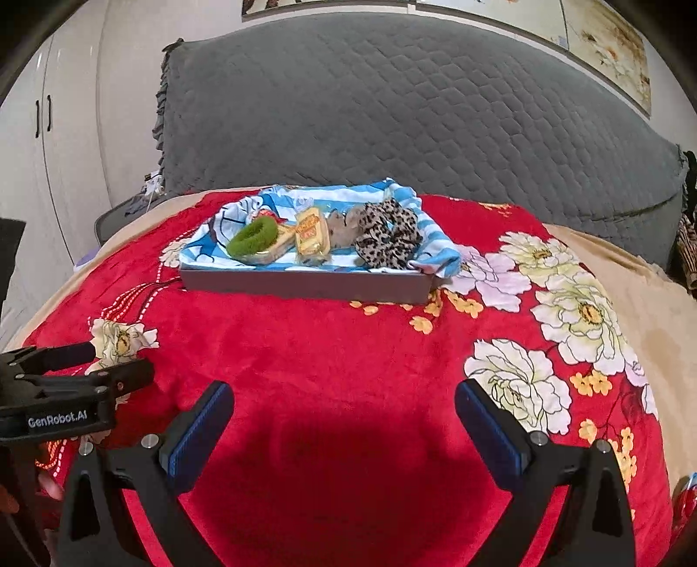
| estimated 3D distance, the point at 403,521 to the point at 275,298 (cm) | 24.5 |
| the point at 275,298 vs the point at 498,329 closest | point at 498,329 |
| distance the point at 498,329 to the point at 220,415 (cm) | 24.0 |
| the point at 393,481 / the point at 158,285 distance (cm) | 35.2 |
